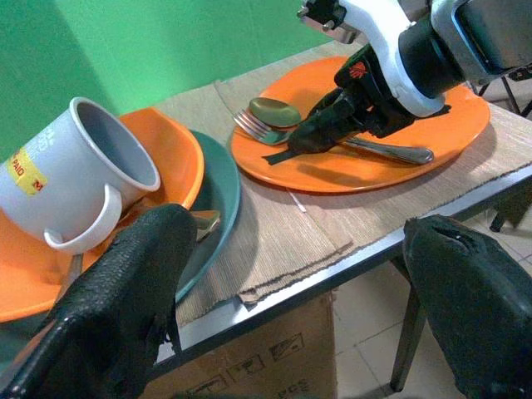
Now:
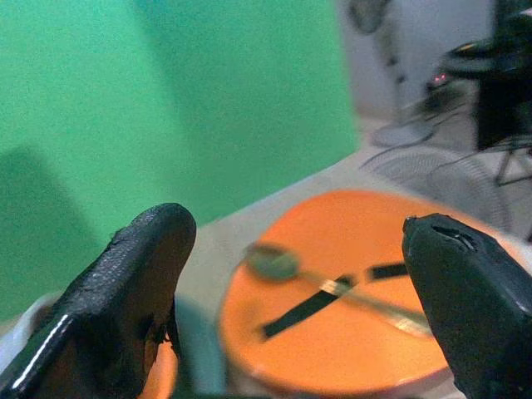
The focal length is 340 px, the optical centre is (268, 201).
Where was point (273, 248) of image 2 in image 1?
[277, 101]
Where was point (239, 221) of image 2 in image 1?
[237, 82]
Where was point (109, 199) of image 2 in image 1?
[104, 37]
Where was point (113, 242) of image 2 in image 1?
on the gripper
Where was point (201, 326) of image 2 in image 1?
[214, 151]
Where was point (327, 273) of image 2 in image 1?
hidden
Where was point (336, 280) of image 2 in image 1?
hidden
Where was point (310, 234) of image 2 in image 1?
[311, 93]
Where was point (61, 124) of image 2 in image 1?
out of view
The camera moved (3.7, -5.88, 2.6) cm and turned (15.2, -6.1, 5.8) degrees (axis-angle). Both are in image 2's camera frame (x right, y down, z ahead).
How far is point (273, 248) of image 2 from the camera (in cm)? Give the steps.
Same point in image 1: (277, 101)
Lens distortion: small
With the camera's turn undone = (277, 101) rotated by (-15.2, 6.1, -5.8) degrees = (307, 191)
Shift in y = 191 − 248 = -57 px
Pixels from centre = 191 − 201 = -10 px
Depth = (focal length × move down − pixels from centre × move ahead) / shift = (340 × (-5.88) − (-10) × 2.6) / (-57) = (-1999.2 − (-26)) / (-57) = -1973.2 / (-57) = 34.6 cm
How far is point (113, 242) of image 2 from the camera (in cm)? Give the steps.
Same point in image 1: it moves with the camera, so can't triangulate
Estimated depth ≈ 7.2 cm
